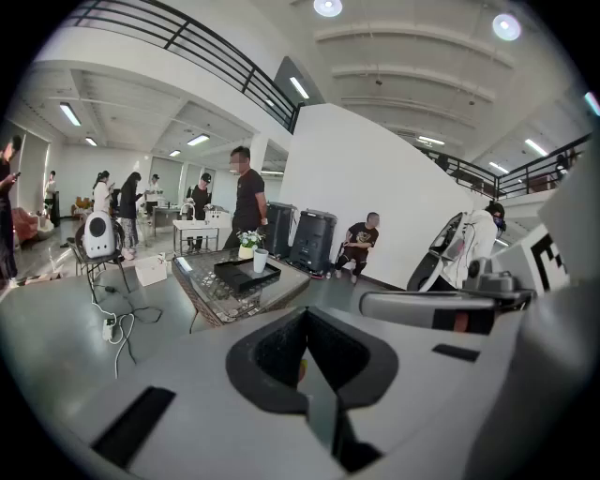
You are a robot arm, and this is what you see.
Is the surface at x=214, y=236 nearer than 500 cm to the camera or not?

Yes

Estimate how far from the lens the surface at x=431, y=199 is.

Approx. 200.8 cm

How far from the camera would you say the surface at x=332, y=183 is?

Approx. 278.6 cm

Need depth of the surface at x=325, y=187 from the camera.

Approx. 285.5 cm

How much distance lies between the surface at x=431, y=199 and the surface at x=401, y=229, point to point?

Approx. 82.3 cm

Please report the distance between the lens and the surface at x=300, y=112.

Approx. 292.6 cm

